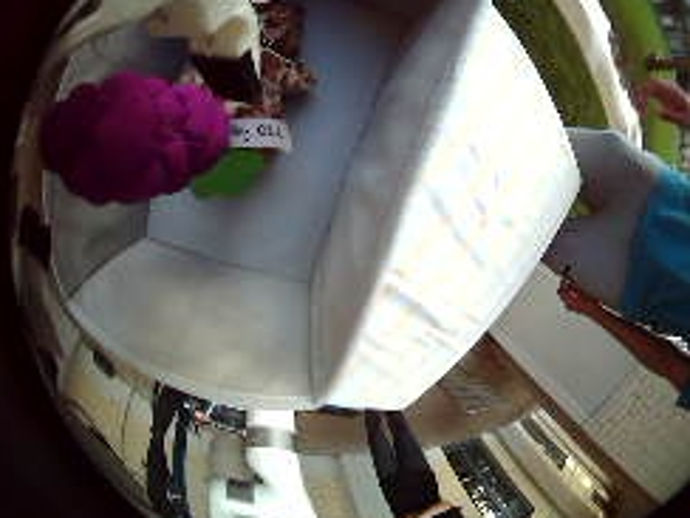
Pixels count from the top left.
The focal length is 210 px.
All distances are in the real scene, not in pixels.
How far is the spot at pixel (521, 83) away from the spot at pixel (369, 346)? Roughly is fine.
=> 49 cm
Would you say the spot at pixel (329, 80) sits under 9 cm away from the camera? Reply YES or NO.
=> NO
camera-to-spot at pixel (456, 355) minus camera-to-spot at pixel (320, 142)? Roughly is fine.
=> 23 cm
